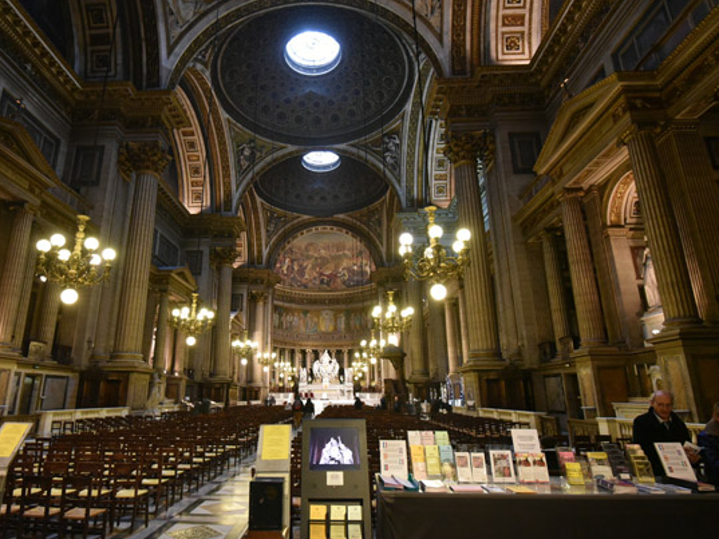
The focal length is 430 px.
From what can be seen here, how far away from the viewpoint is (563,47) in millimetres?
12442

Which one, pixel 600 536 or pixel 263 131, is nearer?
pixel 600 536

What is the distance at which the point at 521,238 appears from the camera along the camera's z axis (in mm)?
13002

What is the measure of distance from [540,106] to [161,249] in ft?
55.7

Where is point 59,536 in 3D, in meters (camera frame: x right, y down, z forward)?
(-2.41, 2.15, 3.20)

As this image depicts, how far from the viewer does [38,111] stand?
473 inches

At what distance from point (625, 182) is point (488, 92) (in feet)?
17.1

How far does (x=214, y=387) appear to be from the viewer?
75.2 ft

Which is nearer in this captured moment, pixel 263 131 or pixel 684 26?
pixel 684 26

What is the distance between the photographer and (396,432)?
7045mm

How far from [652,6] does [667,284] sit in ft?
20.1

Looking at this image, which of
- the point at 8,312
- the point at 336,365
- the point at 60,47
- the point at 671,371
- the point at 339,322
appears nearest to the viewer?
the point at 671,371

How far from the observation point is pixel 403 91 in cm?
2348

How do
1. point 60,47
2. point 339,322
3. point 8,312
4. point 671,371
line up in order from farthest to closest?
point 339,322 → point 60,47 → point 8,312 → point 671,371

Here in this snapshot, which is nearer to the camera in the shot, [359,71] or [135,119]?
[135,119]

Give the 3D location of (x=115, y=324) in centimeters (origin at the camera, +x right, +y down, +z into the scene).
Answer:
(-759, 170, 1259)

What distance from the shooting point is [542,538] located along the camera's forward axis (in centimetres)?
255

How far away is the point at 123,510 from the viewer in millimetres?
4433

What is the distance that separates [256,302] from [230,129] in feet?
42.7

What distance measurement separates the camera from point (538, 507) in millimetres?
2572

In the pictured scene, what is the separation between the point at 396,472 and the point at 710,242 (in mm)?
7875

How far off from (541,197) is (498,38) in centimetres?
626

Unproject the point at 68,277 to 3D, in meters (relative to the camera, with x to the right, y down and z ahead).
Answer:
(-5.98, 0.16, 8.23)
